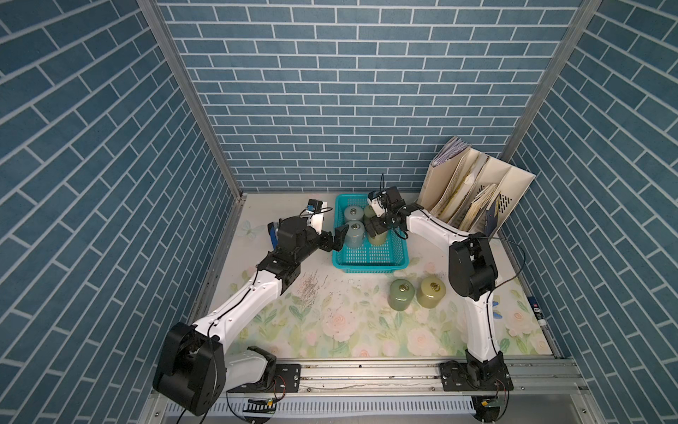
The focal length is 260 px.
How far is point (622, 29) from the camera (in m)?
0.643
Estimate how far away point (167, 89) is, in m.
0.815
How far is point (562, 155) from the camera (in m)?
0.826
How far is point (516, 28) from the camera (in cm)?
76.8
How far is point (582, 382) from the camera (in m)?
0.756
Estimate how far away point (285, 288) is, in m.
0.603
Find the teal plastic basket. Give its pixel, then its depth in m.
(341, 202), 1.087 m
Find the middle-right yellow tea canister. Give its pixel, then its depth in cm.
(379, 239), 102.7 cm
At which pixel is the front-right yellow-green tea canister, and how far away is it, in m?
(430, 292), 0.839 m
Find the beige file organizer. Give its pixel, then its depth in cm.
(479, 192), 94.1 cm
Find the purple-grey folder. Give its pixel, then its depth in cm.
(456, 145), 99.1 cm
